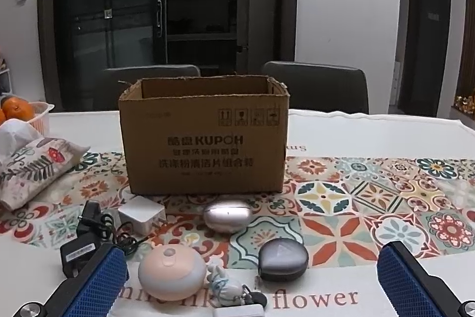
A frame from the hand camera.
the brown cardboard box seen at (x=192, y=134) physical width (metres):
0.22
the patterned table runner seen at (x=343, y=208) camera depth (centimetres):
42
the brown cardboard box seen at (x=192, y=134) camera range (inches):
16
